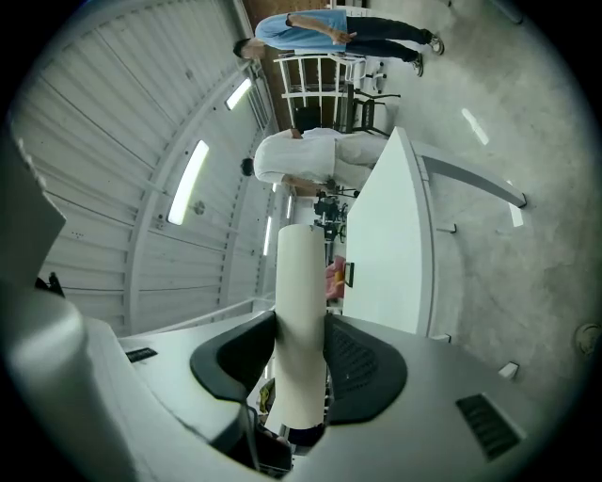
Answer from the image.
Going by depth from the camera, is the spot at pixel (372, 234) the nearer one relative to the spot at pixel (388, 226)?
No.
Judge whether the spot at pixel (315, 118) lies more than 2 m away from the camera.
Yes.
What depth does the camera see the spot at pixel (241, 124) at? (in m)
Approximately 2.68 m.
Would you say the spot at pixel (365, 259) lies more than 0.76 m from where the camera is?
No.
